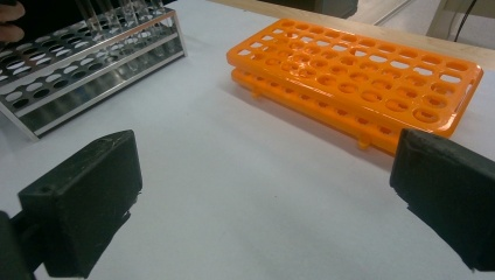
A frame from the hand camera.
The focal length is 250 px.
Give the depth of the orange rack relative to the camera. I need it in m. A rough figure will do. 0.26 meters, roughly.
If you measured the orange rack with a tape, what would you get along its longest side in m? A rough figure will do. Best guess, 0.24 meters.
